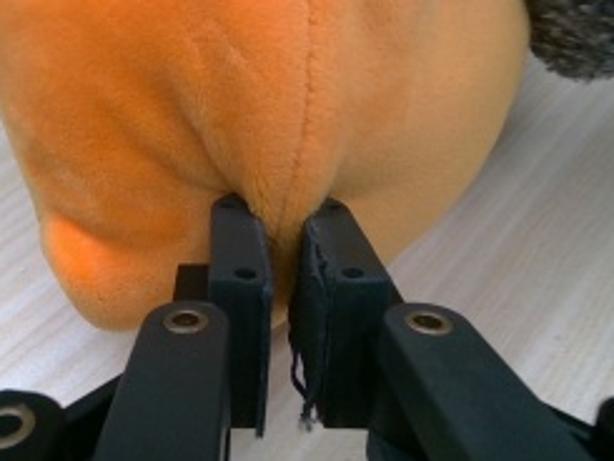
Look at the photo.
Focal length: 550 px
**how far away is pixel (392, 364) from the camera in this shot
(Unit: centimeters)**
6.9 cm.

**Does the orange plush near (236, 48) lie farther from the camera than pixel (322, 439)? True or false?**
False.

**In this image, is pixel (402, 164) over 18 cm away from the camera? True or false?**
False.

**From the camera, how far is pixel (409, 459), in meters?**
0.073 m.

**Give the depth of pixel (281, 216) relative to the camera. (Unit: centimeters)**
9.1 cm.

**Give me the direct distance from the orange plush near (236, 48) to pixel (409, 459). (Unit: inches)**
2.7 in.

